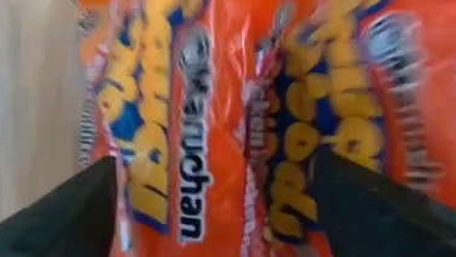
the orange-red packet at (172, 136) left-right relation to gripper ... left
